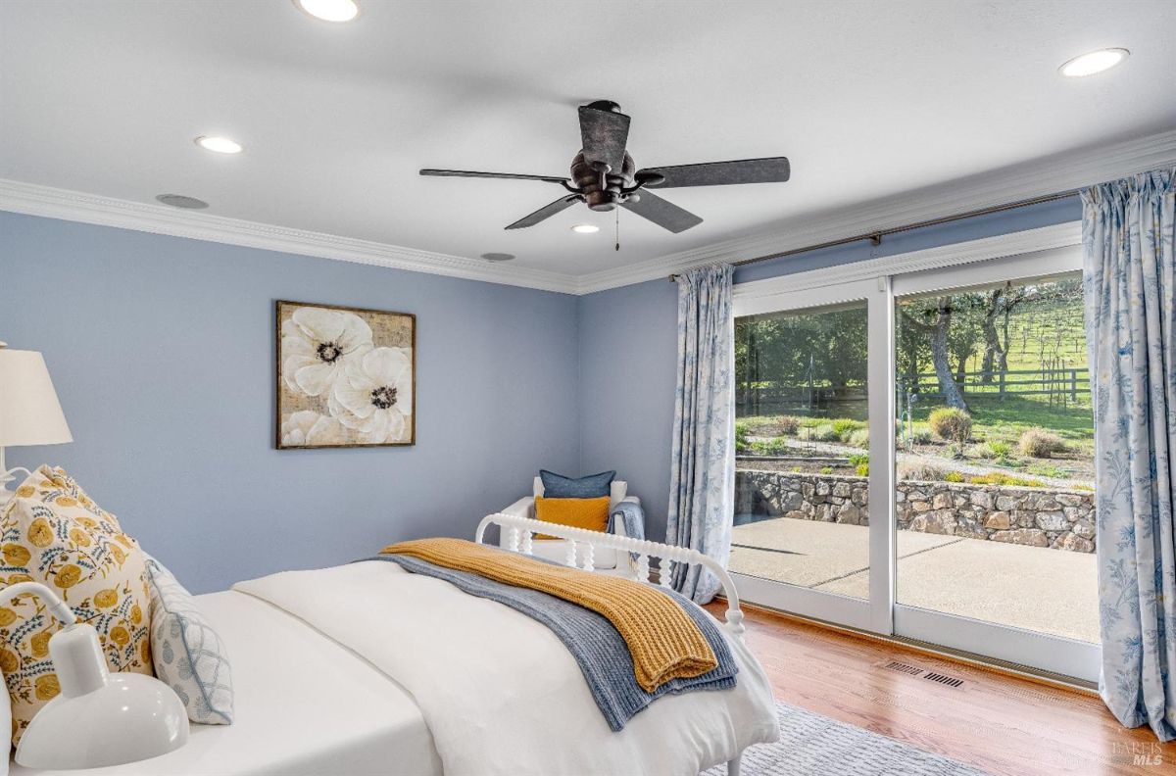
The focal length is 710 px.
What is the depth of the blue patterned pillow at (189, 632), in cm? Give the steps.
Edge pixels: (163, 565), (195, 723)
Physical size ≈ 34.8 cm
Size in pixels = sqrt((195 - 163)^2 + (723 - 565)^2) = 161 px
Distance from the camera = focal length * physical size / size in pixels = 710 * 34.8 / 161 = 153.5 cm
